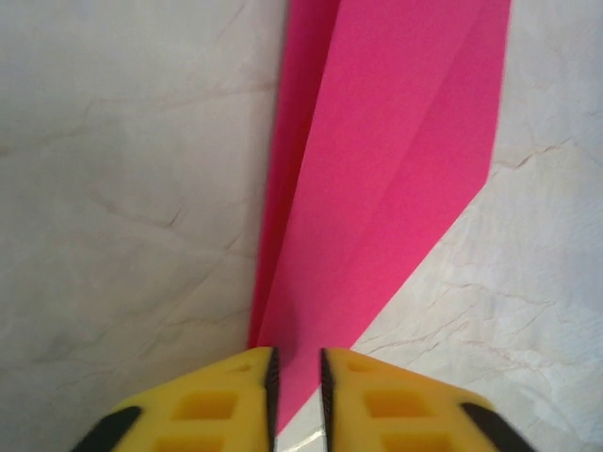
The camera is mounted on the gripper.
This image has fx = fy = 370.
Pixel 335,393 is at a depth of 2.7 inches.
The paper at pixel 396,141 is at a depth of 4.4 inches.
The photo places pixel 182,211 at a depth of 3.1 inches.
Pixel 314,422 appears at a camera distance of 4.4 inches.
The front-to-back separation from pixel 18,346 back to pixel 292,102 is 0.9 inches.
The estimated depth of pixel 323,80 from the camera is 3.7 inches.
